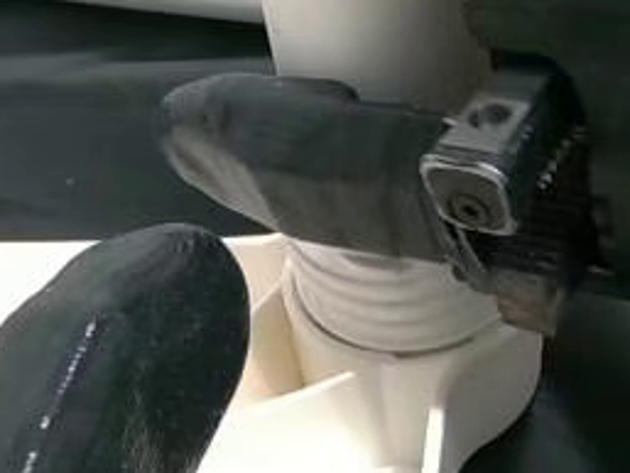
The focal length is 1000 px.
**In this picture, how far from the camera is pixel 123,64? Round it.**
That's 35 cm.

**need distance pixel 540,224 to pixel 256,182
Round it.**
approx 5 cm

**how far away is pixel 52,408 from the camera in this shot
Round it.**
It's 7 cm away.

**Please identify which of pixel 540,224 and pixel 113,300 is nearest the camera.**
Looks like pixel 113,300.

